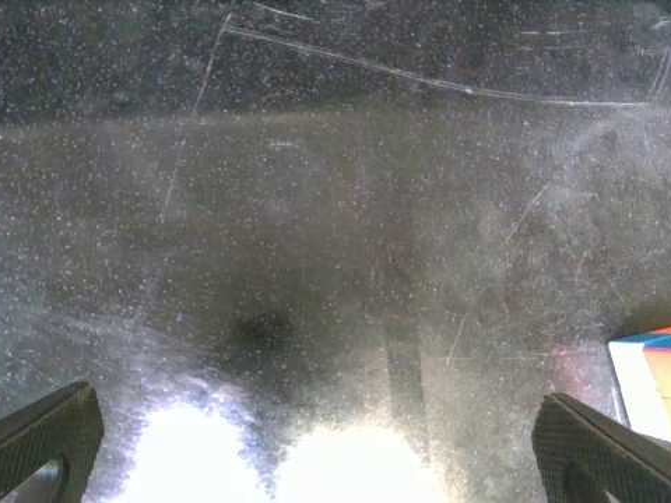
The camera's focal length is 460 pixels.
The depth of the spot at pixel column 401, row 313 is 25cm.
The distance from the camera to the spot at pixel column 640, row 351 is 25cm.
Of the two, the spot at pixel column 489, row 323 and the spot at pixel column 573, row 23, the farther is the spot at pixel column 573, row 23.
